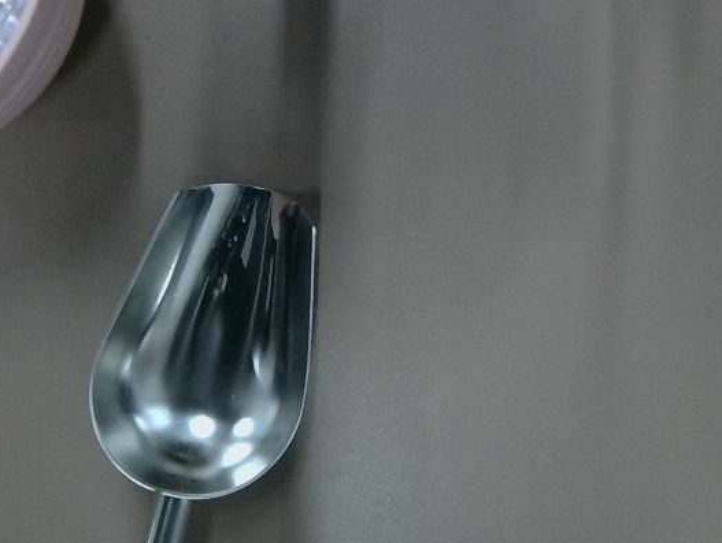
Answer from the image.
If I'm looking through this camera, how far away is the polished steel scoop located at <202, 354> in cm?
Answer: 30.0
If I'm looking through this camera, how far away is the spot at pixel <47, 424> in cm?
Answer: 33.3
If I'm looking through this camera, how far away is the spot at pixel <484, 159> in cm?
Answer: 31.9
If I'm looking through this camera, how far away is the spot at pixel <596, 246> in cm?
Answer: 32.0
If I'm looking through this camera, how far away is the spot at pixel <385, 66> in cm?
Answer: 31.8
